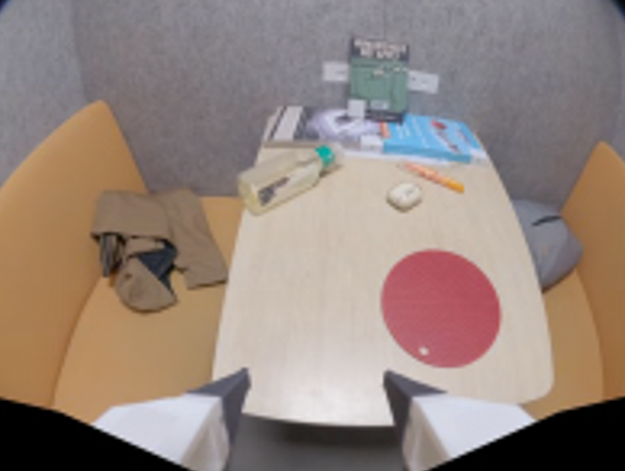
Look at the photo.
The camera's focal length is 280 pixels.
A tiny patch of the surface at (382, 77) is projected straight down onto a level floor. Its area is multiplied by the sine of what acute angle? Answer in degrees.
13
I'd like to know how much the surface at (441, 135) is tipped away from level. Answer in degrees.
3
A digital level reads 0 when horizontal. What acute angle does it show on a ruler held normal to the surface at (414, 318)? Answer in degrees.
89
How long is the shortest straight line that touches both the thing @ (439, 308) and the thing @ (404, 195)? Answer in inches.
4
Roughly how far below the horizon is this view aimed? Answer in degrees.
47
